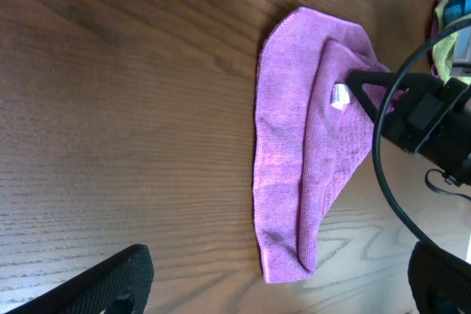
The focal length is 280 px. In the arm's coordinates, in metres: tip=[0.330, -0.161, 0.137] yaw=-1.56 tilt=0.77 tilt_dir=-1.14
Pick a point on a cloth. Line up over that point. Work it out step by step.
Cloth: at (314, 136)
Going straight down, the gripper lands at: (138, 178)
Offset right in the picture ≈ 0.172 m
Offset up in the picture ≈ 0.022 m
Picture right, in the arm's axes = (cos(yaw), sin(yaw)) = (cos(-1.56), sin(-1.56)) = (0.011, -1.000)
Picture up, in the arm's axes = (-sin(yaw), cos(yaw)) = (1.000, 0.011)
Move = offset right * picture right + offset up * picture up = 0.172 * (0.011, -1.000) + 0.022 * (1.000, 0.011) = (0.024, -0.172) m
Target = tip + move = (0.330, -0.161) + (0.024, -0.172) = (0.354, -0.333) m
Length of the move = sqrt(0.024^2 + (-0.172)^2) = 0.174 m
Lined up to begin with (within 0.02 m)? 0.174 >= 0.02, so no
